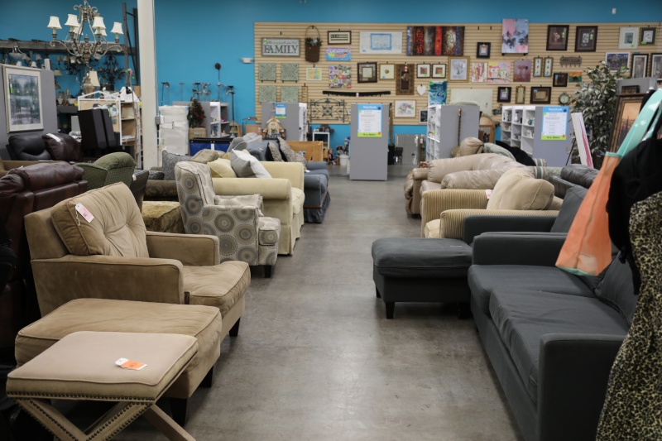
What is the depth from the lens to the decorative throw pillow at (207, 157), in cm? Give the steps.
Edge pixels: (190, 159), (224, 152)
True size parallel to the image plane ~ 35.7 cm
Size in pixels = sqrt((224 - 190)**2 + (159 - 152)**2) = 35 px
Focal length ~ 630 px
Distance = focal length * true size / size in pixels = 630 * 35.7 / 35 = 642.6 cm
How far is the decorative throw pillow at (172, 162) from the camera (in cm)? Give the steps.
Edge pixels: (166, 150), (166, 180)
True size parallel to the image plane ~ 27.1 cm
Size in pixels = 180 - 150 = 30 px
Distance = focal length * true size / size in pixels = 630 * 27.1 / 30 = 569.1 cm
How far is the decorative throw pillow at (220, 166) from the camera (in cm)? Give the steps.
Edge pixels: (207, 163), (236, 176)
True size parallel to the image plane ~ 30.8 cm
Size in pixels = sqrt((236 - 207)**2 + (176 - 163)**2) = 32 px
Distance = focal length * true size / size in pixels = 630 * 30.8 / 32 = 606.4 cm
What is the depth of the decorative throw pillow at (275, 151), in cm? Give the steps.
Edge pixels: (270, 140), (277, 161)
True size parallel to the image plane ~ 28.3 cm
Size in pixels = sqrt((277 - 270)**2 + (161 - 140)**2) = 22 px
Distance = focal length * true size / size in pixels = 630 * 28.3 / 22 = 810.4 cm
